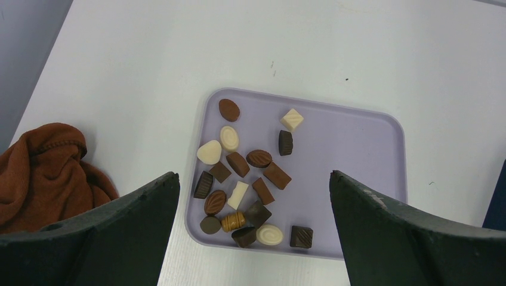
In gripper-forward terms, how far away is the lilac rectangular plastic tray at pixel [348, 139] from the tips?
0.174 meters
How close are the fingertips to the rust-brown cloth at pixel [55, 187], distance-wise?
0.256 meters
In this picture, the lilac rectangular plastic tray at pixel [348, 139] is left of the gripper or right?
right
What forward advance puts the fingertips level with the chocolate at pixel [274, 174]?
0.109 meters
